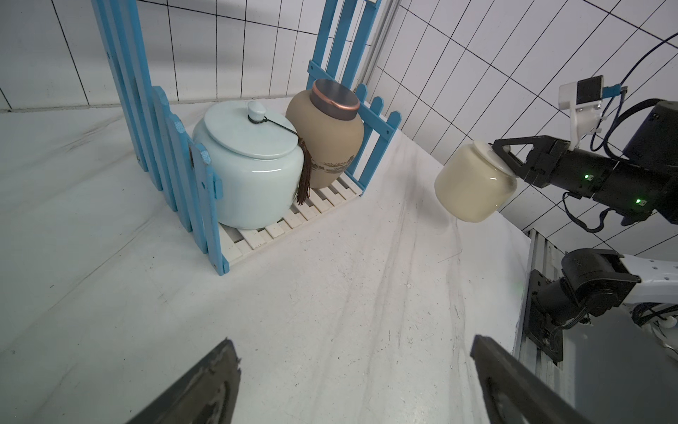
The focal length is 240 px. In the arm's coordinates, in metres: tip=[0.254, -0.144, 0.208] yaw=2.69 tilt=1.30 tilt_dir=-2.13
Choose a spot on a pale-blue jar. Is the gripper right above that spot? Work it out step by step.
Pale-blue jar: pixel (253, 176)
Going straight down, the gripper lands at: (272, 421)
Error right in the image ≈ -0.078 m
Error up in the image ≈ 0.169 m
Image right, in the arm's axes = (cos(yaw), sin(yaw)) = (cos(2.69), sin(2.69)) = (-0.900, 0.436)
Image up, in the arm's axes = (-sin(yaw), cos(yaw)) = (-0.436, -0.900)
Move = error right · image right + error up · image up = -0.078 · (-0.900, 0.436) + 0.169 · (-0.436, -0.900) = (-0.003, -0.186) m
New position = tip + move = (0.254, -0.144) + (-0.003, -0.186) = (0.251, -0.330) m
Distance to move = √((-0.003)² + (-0.186)²) = 0.186 m
Lined up (within 0.02 m)? 0.186 ≥ 0.02, so no
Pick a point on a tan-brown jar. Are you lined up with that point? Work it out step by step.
Tan-brown jar: pixel (327, 147)
Going straight down, the gripper lands at: (272, 421)
Error right in the image ≈ -0.006 m (as if seen from straight overhead; perspective puts the point's pixel right of the landing spot)
Error up in the image ≈ 0.269 m
Image right, in the arm's axes = (cos(yaw), sin(yaw)) = (cos(2.69), sin(2.69)) = (-0.900, 0.436)
Image up, in the arm's axes = (-sin(yaw), cos(yaw)) = (-0.436, -0.900)
Move = error right · image right + error up · image up = -0.006 · (-0.900, 0.436) + 0.269 · (-0.436, -0.900) = (-0.112, -0.245) m
New position = tip + move = (0.254, -0.144) + (-0.112, -0.245) = (0.142, -0.389) m
Distance to move = √((-0.112)² + (-0.245)²) = 0.269 m
Lined up (within 0.02 m)? 0.269 ≥ 0.02, so no
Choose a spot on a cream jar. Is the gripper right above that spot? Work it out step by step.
Cream jar: pixel (473, 184)
Going straight down, the gripper lands at: (272, 421)
Error right in the image ≈ 0.251 m
Error up in the image ≈ 0.295 m
Image right, in the arm's axes = (cos(yaw), sin(yaw)) = (cos(2.69), sin(2.69)) = (-0.900, 0.436)
Image up, in the arm's axes = (-sin(yaw), cos(yaw)) = (-0.436, -0.900)
Move = error right · image right + error up · image up = 0.251 · (-0.900, 0.436) + 0.295 · (-0.436, -0.900) = (-0.355, -0.156) m
New position = tip + move = (0.254, -0.144) + (-0.355, -0.156) = (-0.101, -0.300) m
Distance to move = √((-0.355)² + (-0.156)²) = 0.388 m
Lined up (within 0.02 m)? 0.388 ≥ 0.02, so no
